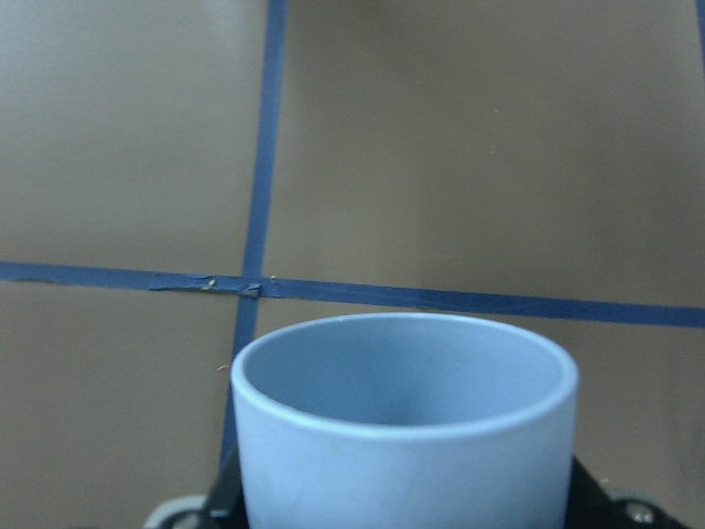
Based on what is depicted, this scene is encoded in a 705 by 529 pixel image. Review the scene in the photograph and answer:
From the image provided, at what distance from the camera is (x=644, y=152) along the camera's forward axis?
0.863ft

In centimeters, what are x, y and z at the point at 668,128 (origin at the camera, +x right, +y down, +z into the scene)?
(16.2, -7.0, 26.5)

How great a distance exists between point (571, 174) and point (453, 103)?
71mm

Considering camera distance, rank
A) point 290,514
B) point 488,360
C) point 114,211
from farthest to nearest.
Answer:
point 114,211
point 488,360
point 290,514

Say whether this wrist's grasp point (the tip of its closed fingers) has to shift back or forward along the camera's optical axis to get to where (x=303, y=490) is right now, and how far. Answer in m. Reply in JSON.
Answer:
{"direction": "back", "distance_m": 0.059}

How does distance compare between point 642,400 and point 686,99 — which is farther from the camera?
point 686,99

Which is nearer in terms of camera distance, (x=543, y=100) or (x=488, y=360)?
(x=488, y=360)

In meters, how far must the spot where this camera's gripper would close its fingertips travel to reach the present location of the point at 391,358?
0.029

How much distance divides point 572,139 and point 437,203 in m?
0.079

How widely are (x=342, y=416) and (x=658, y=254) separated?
0.189m

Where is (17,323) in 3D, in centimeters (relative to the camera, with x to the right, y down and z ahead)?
(-16.8, 3.1, 24.8)

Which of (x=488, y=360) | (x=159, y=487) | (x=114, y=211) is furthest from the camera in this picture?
(x=114, y=211)

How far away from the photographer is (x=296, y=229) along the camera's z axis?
10.11 inches

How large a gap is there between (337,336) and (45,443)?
16.8cm

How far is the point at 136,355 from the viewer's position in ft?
0.804

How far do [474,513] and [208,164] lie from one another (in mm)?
216

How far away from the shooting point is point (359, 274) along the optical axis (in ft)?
0.829

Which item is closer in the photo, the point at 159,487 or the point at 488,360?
the point at 488,360

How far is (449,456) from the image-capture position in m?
0.097

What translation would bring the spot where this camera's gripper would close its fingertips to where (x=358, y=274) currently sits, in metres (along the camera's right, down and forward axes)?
(-0.011, -0.053, 0.093)

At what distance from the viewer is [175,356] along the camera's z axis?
245 millimetres

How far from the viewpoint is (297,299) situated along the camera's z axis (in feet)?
0.822

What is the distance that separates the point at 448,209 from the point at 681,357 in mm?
133

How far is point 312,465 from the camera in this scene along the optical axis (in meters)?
0.100

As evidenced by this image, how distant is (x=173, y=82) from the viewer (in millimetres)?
270

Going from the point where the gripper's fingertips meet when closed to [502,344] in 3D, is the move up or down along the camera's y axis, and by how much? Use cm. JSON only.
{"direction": "up", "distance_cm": 3.2}

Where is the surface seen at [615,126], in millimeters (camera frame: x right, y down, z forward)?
(134, -71, 266)
